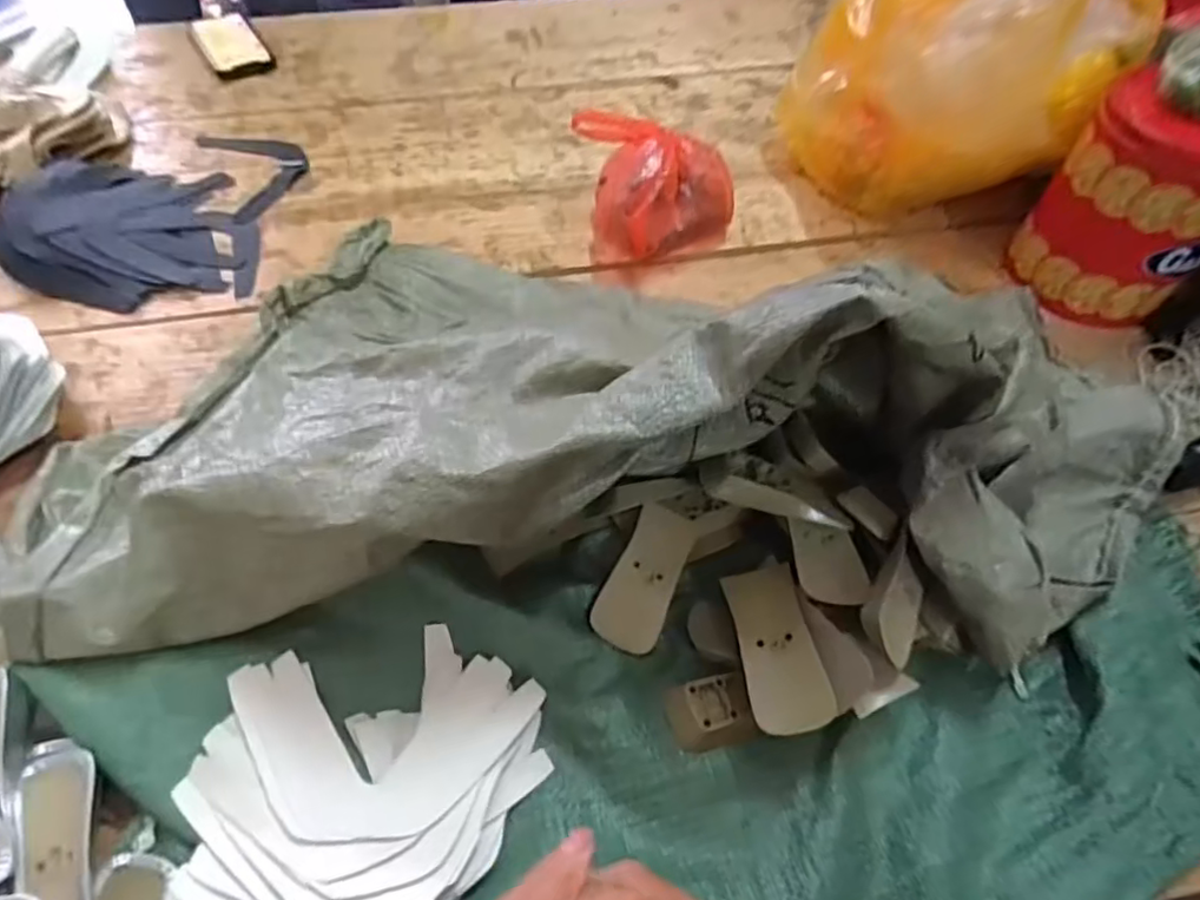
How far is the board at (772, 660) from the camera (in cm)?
43.7
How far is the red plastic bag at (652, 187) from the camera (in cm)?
70.6
